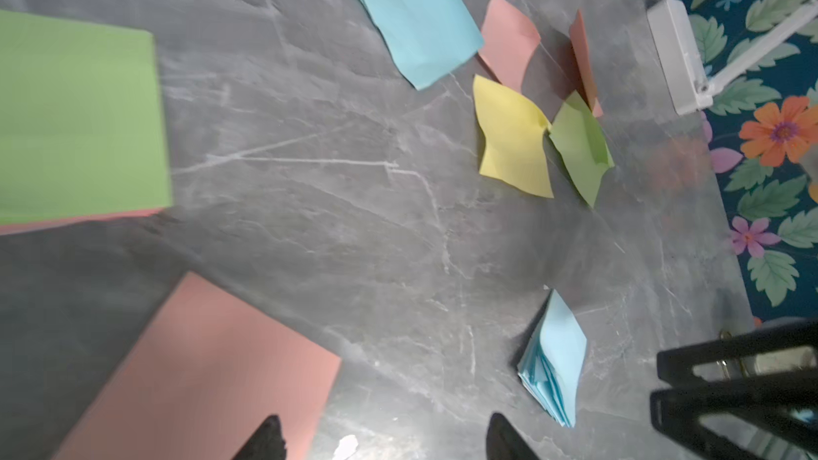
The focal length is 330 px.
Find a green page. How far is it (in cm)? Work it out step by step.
Position in the image: (49, 140)
Opposite edges: (52, 19), (52, 219)
Span in pixels = 219 − 19 = 200 px
Physical span ≈ 7.1 cm
Distance = focal length × physical span / span in pixels = 330 × 7.1 / 200 = 11.7 cm
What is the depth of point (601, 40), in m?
0.364
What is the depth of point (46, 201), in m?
0.114
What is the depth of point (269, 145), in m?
0.157
